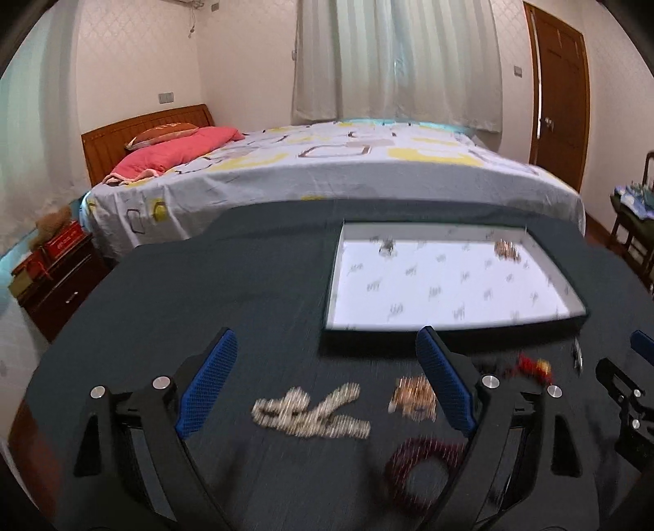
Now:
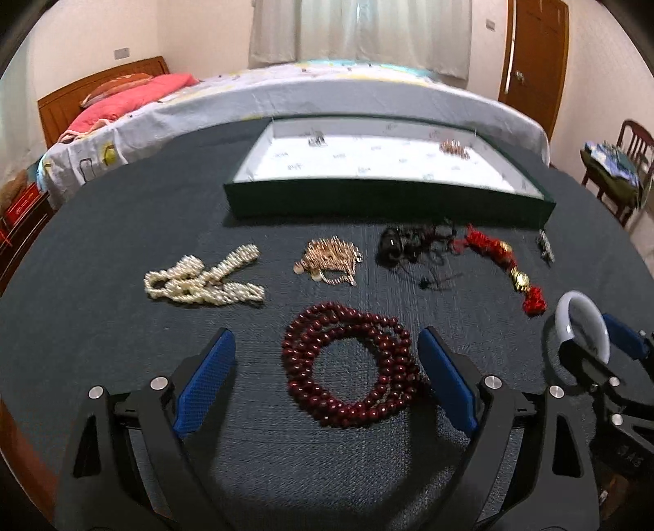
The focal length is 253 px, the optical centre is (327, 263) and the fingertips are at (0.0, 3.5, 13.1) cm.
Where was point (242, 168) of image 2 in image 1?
[330, 298]
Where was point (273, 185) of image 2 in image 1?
[367, 333]
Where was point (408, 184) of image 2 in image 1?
[476, 330]
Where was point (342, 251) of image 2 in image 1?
[425, 391]
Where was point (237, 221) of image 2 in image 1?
[328, 350]
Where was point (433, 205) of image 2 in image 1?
[495, 338]
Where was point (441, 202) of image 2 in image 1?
[501, 334]
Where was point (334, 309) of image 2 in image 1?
[422, 444]
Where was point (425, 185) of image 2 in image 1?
[490, 329]
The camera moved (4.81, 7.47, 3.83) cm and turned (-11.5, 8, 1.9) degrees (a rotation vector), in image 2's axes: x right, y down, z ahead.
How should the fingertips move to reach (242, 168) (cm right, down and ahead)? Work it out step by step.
Same point in image 1: (330, 298)
Lens distortion: too large to triangulate
Estimated depth ~ 22.0 cm
Right of the camera ~ -8.2 cm
Down from the camera ~ -9.2 cm
From the fingertips = (right, down, depth) - fingertips = (-8.2, -9.2, 22.0) - (0.0, 3.5, 13.1) = (-8.2, -12.7, 8.9) cm
Between the fingers? no
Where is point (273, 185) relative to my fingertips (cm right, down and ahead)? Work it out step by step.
Same point in image 1: (367, 333)
Lens distortion: too large to triangulate
Estimated depth ~ 18.4 cm
Right of the camera ~ -4.2 cm
Down from the camera ~ -6.0 cm
From the fingertips = (right, down, depth) - fingertips = (-4.2, -6.0, 18.4) - (0.0, 3.5, 13.1) = (-4.2, -9.5, 5.3) cm
Between the fingers? no
